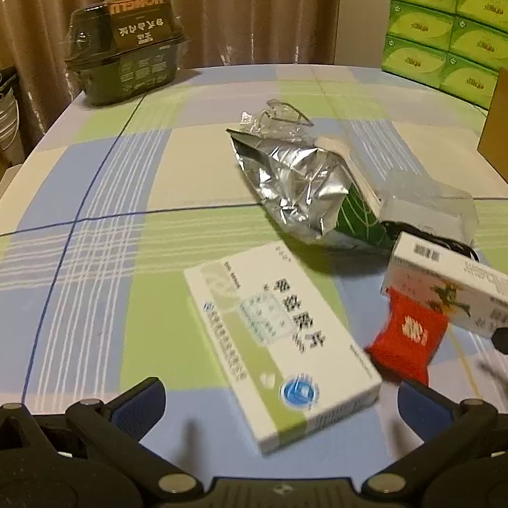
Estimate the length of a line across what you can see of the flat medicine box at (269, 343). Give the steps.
Real span ≈ 7.0 cm
Endpoints: (221, 365), (335, 314)
Span in the image = √((335 − 221)² + (365 − 314)²) = 125 px
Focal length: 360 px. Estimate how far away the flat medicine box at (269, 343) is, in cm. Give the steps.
Distance = focal length × real span ÷ span in the image = 360 × 7.0 ÷ 125 = 20.2 cm
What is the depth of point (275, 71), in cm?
55.5
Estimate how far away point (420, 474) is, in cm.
6.3
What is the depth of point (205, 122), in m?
0.406
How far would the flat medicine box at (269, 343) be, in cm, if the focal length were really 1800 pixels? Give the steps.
Distance = focal length × real span ÷ span in the image = 1800 × 7.0 ÷ 125 = 100.8 cm
